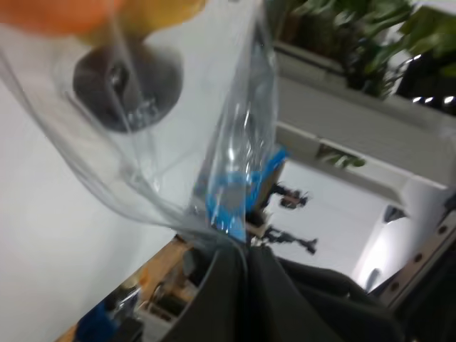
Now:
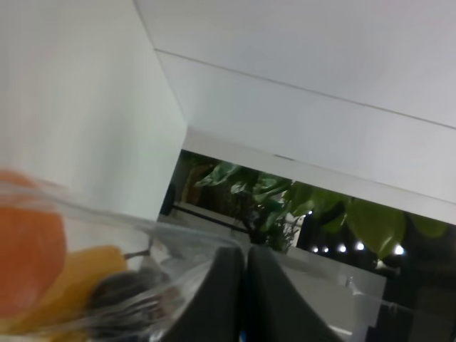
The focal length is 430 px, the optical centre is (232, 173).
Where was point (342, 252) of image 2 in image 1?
[447, 102]
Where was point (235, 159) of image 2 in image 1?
out of view
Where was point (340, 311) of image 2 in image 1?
[437, 164]
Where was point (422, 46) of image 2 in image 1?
out of view
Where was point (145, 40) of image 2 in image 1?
out of view
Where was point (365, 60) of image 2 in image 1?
out of view
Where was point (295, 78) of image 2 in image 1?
out of view
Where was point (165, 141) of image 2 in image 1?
out of view
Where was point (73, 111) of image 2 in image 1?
out of view
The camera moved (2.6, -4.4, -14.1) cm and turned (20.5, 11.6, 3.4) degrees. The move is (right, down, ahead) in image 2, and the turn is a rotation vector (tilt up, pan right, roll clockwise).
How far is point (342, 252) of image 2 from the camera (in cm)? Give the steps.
Match in image 1: (447, 102)
Lens distortion: small
With the camera's turn undone = (447, 102) rotated by (-20.5, -11.6, -3.4) degrees = (347, 248)
Shift in x = 347 - 342 = 5 px, too small to triangulate
Depth ~ 534.2 cm
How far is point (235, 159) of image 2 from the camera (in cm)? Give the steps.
Match in image 1: out of view, so can't triangulate
Depth ~ 122.6 cm
